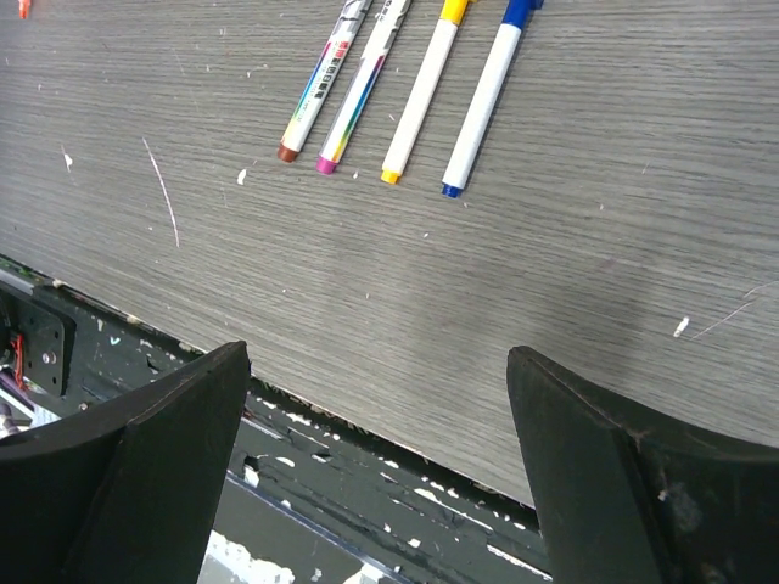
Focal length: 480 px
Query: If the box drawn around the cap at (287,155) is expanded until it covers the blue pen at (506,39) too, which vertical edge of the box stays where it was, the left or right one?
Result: left
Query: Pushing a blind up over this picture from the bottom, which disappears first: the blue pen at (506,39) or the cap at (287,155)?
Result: the cap
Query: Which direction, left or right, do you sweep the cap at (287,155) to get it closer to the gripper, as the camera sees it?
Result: right
